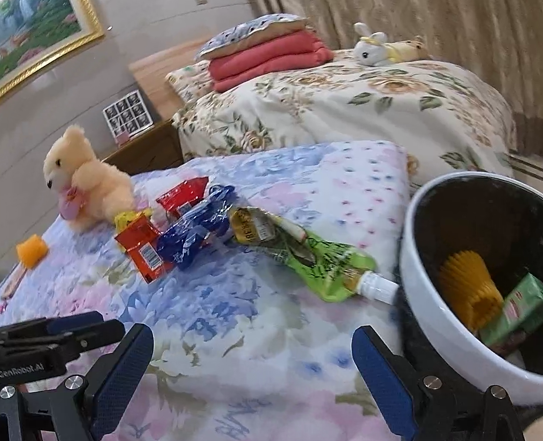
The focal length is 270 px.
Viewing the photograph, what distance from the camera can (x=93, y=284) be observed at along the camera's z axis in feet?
0.932

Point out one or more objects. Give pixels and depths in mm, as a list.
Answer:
- bin (436,328): 113 mm
- flowery blanket (245,372): 153 mm
- green pouch (314,259): 188 mm

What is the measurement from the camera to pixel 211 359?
167mm

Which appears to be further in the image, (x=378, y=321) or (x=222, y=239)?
(x=222, y=239)

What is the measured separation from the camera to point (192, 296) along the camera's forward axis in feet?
0.730

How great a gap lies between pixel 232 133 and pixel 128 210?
78.9 centimetres

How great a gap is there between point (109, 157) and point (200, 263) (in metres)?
1.184

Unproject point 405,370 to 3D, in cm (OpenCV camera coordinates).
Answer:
(4.6, 4.8, 7.1)

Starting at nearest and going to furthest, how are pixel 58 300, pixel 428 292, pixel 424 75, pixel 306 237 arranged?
pixel 428 292 < pixel 306 237 < pixel 58 300 < pixel 424 75

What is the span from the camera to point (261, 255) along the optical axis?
24.2cm

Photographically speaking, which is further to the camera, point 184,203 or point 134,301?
point 184,203

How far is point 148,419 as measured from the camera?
13.2 cm

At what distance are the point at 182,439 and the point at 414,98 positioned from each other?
2.388ft

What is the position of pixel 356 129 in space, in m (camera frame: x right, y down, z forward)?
(0.234, -0.254, 0.683)

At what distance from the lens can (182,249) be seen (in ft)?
0.782

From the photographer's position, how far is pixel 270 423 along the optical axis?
121 millimetres

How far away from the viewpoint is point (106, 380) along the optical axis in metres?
0.061

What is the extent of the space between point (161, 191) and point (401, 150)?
0.349 meters
